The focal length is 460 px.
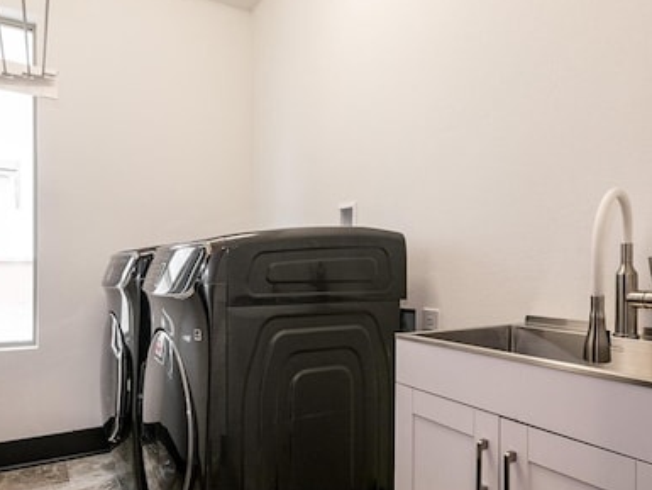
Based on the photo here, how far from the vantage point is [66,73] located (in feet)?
9.04

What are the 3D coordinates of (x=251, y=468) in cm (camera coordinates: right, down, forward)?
(-23, 69, 136)

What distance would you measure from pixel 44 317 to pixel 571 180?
2764 mm

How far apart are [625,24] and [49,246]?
9.40 feet

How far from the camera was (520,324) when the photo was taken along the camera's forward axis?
146 centimetres

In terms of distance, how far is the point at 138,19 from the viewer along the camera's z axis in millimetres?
3003

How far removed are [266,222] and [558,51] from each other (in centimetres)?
205

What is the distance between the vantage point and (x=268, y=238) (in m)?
1.43

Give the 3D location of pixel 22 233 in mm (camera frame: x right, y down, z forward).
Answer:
(-1808, -66, 2634)

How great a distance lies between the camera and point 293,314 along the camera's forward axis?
1.46m

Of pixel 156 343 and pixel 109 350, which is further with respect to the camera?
pixel 109 350

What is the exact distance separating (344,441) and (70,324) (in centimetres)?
200

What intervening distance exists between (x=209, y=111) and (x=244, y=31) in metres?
0.68

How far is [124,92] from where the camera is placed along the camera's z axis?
2.94 m

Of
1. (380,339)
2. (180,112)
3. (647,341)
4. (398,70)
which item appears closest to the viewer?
(647,341)

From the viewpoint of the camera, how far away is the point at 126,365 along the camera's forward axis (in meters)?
1.99

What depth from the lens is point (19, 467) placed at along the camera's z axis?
2.47 m

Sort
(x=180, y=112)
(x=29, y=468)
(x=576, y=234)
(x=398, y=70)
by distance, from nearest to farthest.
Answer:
(x=576, y=234)
(x=398, y=70)
(x=29, y=468)
(x=180, y=112)

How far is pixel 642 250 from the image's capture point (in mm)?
1232

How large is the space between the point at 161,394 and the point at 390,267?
936 millimetres

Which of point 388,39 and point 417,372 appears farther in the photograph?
point 388,39

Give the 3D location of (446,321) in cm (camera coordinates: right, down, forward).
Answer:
(46, 30, 178)

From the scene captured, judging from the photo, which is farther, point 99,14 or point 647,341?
point 99,14
